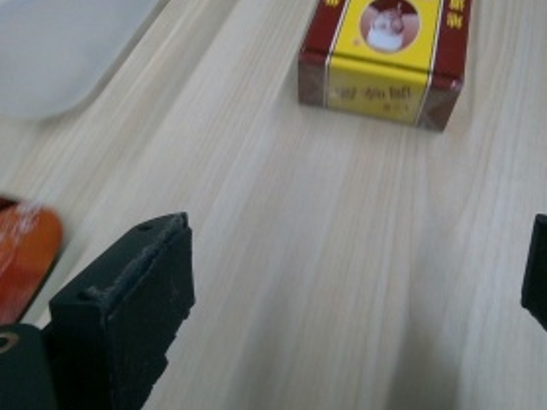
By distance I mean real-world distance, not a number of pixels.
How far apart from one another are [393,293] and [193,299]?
6.6cm

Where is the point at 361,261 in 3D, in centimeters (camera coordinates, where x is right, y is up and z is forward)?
(2.9, -1.9, 13.8)

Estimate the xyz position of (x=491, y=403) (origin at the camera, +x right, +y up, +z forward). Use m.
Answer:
(0.062, -0.057, 0.114)

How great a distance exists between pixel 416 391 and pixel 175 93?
14.1 centimetres

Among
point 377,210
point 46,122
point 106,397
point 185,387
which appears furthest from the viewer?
point 46,122

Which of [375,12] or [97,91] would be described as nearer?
[375,12]

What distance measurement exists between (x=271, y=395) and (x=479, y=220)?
89 mm

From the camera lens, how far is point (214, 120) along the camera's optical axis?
17.1 cm

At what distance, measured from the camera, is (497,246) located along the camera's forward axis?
0.136m

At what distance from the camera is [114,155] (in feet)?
0.542

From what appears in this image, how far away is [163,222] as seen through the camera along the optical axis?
9.1 cm

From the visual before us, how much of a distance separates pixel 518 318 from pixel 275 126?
10.9 cm

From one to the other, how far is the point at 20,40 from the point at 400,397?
0.686ft

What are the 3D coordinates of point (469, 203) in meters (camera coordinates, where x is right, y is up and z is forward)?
(0.070, 0.001, 0.145)

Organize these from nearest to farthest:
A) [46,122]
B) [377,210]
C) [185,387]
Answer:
[185,387]
[377,210]
[46,122]

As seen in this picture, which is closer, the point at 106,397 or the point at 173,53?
the point at 106,397

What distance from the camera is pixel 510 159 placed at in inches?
5.98

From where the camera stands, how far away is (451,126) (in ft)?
0.530

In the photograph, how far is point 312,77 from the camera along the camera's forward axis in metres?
0.156

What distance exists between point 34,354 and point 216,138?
11.5 cm

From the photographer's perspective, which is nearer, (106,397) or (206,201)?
(106,397)

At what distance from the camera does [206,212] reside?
151 mm

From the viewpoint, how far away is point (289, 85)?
17.7 cm
